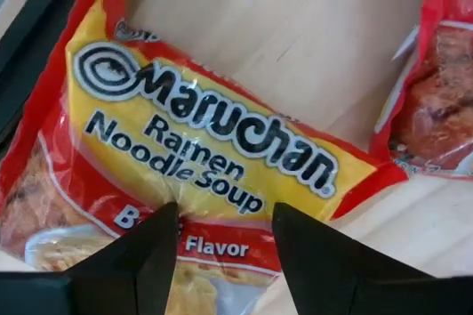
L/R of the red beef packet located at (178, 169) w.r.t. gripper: left
